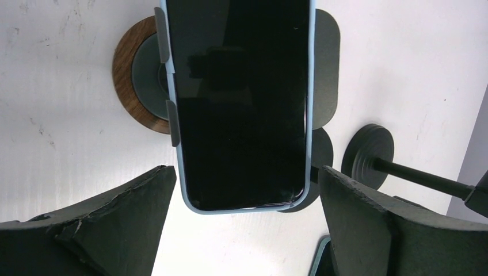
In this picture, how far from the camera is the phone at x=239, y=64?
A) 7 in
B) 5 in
B)
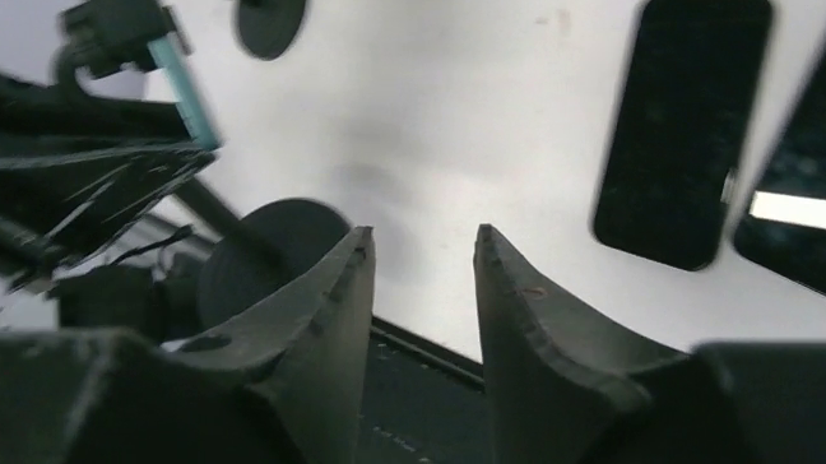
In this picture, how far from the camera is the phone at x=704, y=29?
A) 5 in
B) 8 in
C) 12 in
C)
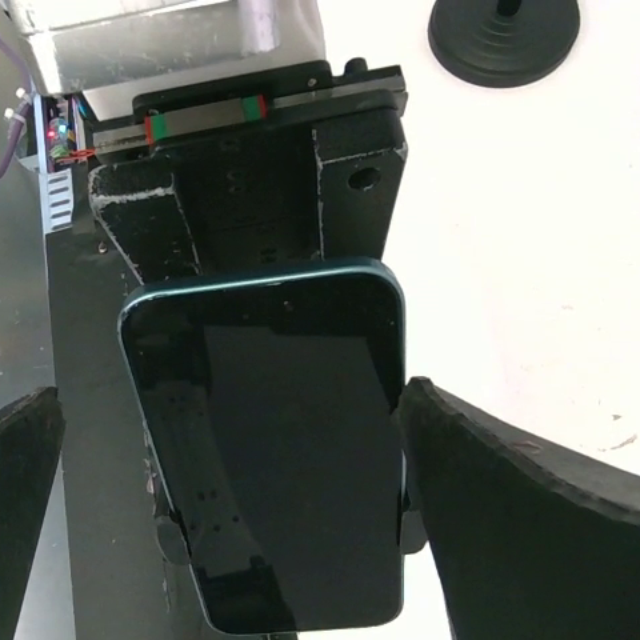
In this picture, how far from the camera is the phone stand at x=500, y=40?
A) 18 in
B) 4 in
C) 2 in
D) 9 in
A)
